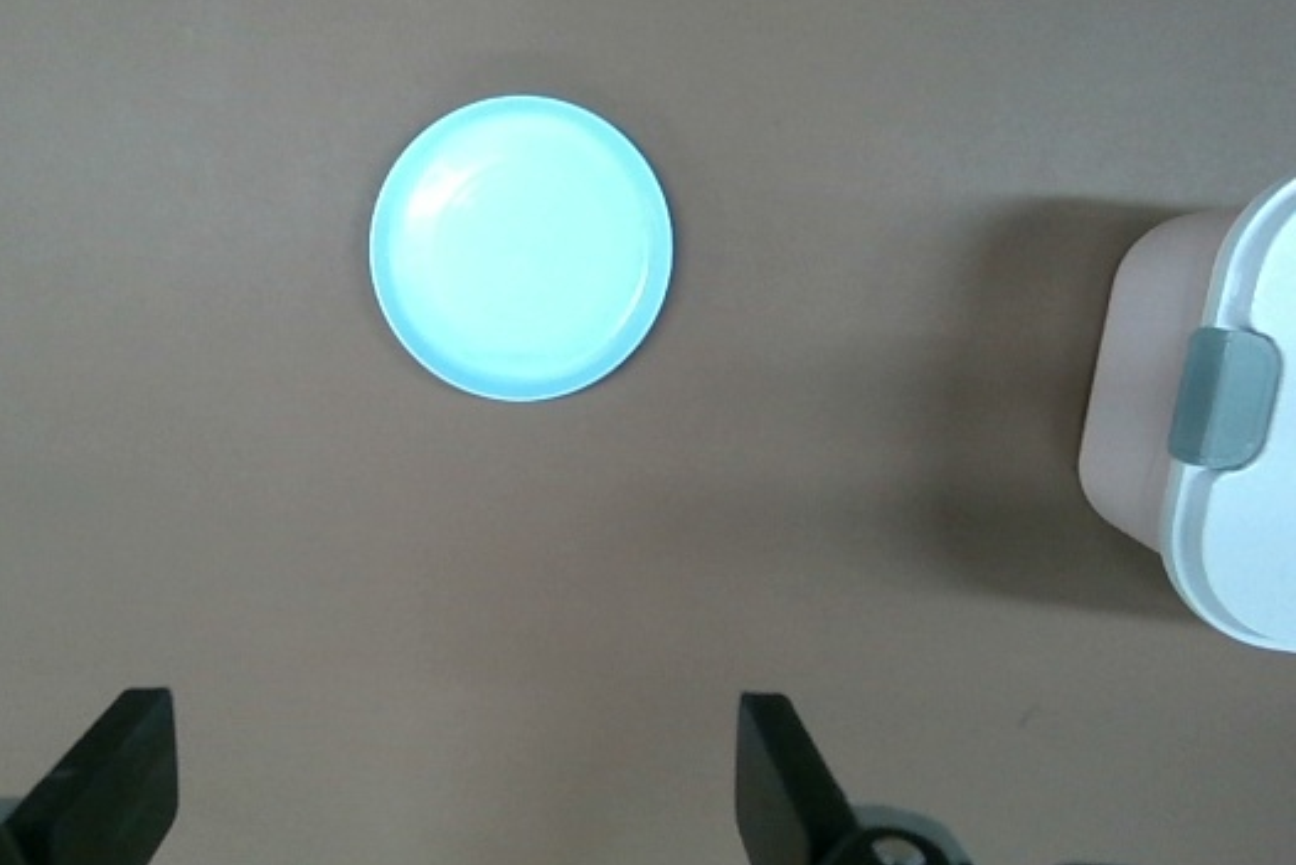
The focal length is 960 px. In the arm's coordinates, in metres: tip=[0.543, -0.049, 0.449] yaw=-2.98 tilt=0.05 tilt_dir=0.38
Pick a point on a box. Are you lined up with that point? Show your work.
Box: at (1223, 427)
Going straight down, the gripper lands at: (534, 412)
Offset right in the image ≈ 0.325 m
Offset up in the image ≈ 0.010 m
Image right, in the arm's axes = (cos(yaw), sin(yaw)) = (cos(-2.98), sin(-2.98)) = (-0.987, -0.161)
Image up, in the arm's axes = (-sin(yaw), cos(yaw)) = (0.161, -0.987)
Move = offset right × image right + offset up × image up = 0.325 × (-0.987, -0.161) + 0.010 × (0.161, -0.987) = (-0.319, -0.062) m
New position = tip + move = (0.543, -0.049) + (-0.319, -0.062) = (0.224, -0.111) m
Length of the move = √((-0.319)² + (-0.062)²) = 0.325 m
Lined up (within 0.02 m)? 0.325 ≥ 0.02, so no
